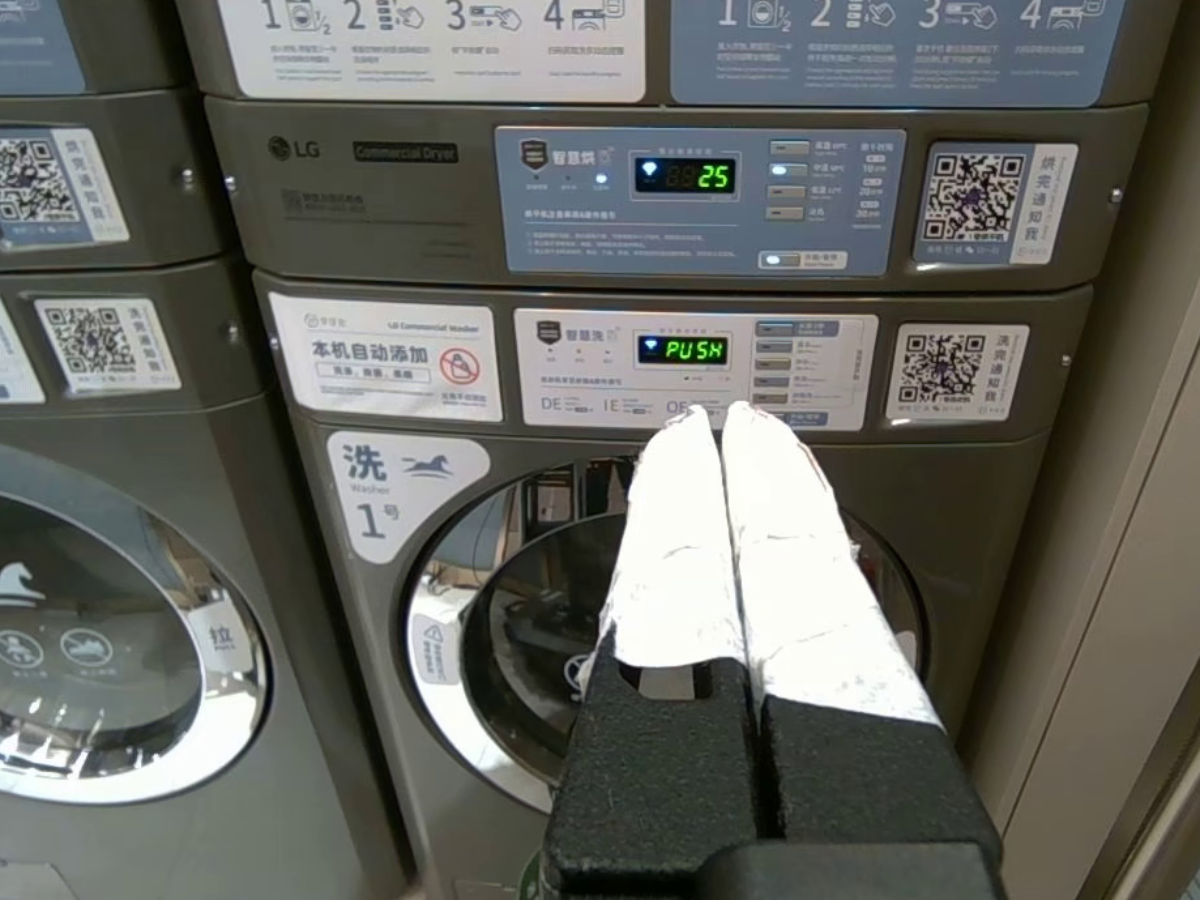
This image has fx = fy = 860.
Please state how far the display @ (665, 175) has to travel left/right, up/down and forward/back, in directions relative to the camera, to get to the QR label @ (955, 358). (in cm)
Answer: right by 23.1 / down by 11.7 / forward by 8.3
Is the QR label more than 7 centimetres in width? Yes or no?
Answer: Yes
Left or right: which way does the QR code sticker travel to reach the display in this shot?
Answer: left
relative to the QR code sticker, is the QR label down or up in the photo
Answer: down
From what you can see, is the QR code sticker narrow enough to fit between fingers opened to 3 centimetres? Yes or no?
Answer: No
